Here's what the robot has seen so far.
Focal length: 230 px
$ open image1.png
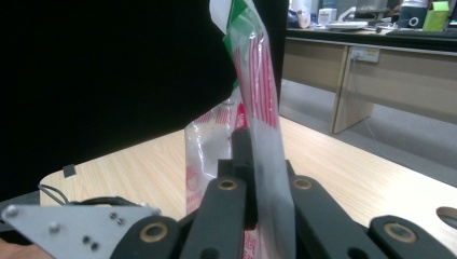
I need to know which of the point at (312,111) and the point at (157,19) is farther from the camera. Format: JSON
{"estimate": "point at (312,111)"}
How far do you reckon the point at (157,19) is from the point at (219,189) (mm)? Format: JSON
{"estimate_mm": 802}
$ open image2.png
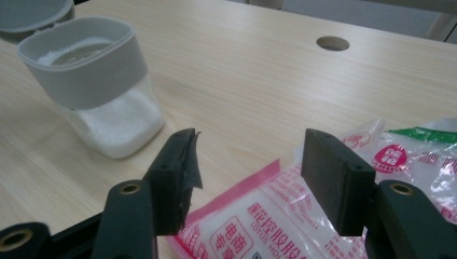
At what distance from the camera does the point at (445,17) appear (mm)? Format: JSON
{"estimate_mm": 1315}
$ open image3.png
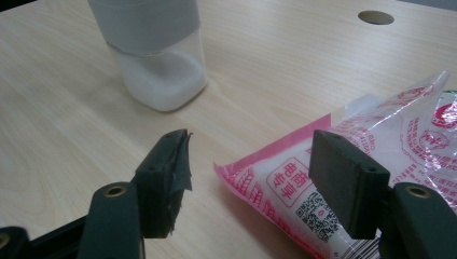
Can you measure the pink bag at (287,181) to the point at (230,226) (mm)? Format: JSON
{"estimate_mm": 54}
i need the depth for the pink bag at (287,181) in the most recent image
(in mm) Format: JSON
{"estimate_mm": 136}
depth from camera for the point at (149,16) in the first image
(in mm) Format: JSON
{"estimate_mm": 729}
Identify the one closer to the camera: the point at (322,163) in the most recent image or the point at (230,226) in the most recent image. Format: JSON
{"estimate": "point at (322,163) in the most recent image"}
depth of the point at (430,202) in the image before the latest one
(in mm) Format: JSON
{"estimate_mm": 61}
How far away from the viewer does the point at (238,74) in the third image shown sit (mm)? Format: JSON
{"estimate_mm": 270}
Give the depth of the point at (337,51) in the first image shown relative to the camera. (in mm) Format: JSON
{"estimate_mm": 1632}
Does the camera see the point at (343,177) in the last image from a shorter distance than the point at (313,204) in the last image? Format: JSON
{"estimate": true}
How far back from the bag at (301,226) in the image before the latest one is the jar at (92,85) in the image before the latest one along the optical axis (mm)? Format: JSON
{"estimate_mm": 34}
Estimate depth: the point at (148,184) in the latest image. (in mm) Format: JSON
{"estimate_mm": 68}
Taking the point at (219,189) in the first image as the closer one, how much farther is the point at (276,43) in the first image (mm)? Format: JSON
{"estimate_mm": 1231}
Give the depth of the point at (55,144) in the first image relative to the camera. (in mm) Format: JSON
{"estimate_mm": 712}
